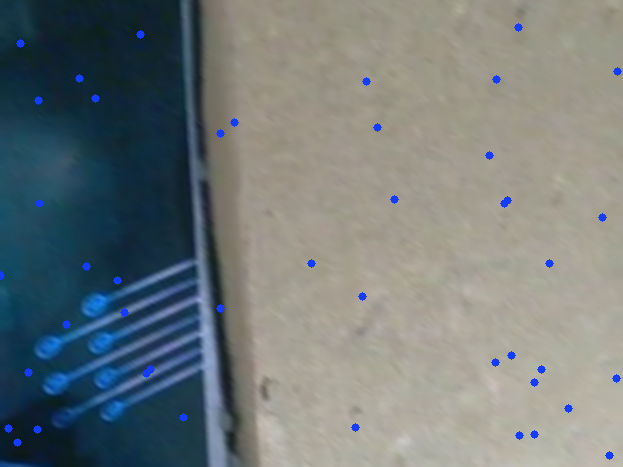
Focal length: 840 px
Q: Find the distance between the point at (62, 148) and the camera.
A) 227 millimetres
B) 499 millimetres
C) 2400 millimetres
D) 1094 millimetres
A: B) 499 millimetres
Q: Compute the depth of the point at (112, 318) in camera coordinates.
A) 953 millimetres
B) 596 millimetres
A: B) 596 millimetres
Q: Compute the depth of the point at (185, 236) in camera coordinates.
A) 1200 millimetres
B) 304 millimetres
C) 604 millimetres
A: C) 604 millimetres
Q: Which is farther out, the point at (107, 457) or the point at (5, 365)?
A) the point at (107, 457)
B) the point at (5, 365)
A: A) the point at (107, 457)
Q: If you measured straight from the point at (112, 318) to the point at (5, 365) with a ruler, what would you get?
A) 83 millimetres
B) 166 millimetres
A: A) 83 millimetres
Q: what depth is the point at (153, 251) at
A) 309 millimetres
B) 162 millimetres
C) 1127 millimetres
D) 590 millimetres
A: D) 590 millimetres
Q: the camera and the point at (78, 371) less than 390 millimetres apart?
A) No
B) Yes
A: A) No
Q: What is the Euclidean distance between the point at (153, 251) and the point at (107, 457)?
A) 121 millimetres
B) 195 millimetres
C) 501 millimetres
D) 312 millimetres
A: B) 195 millimetres
